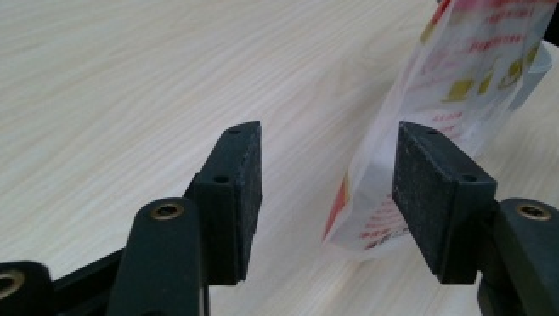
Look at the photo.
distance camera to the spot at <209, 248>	8.3 cm
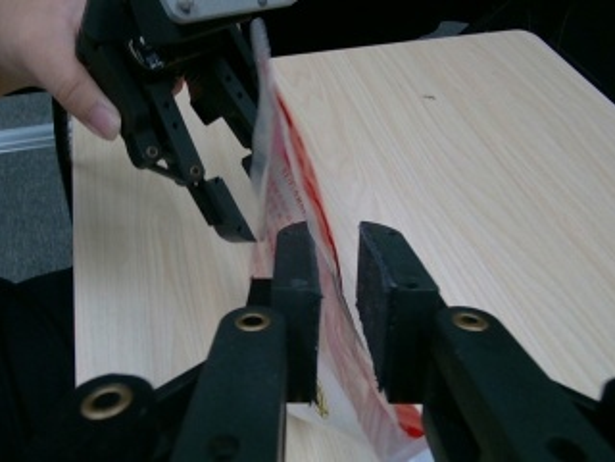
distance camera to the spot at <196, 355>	28.5 cm
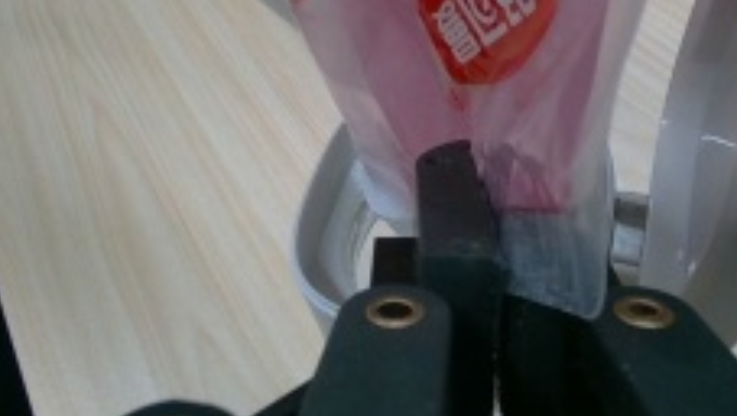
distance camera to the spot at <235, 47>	36.6 cm
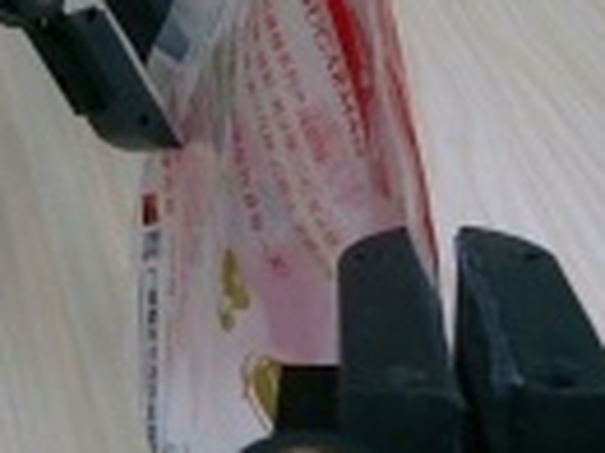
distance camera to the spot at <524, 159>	36.1 cm
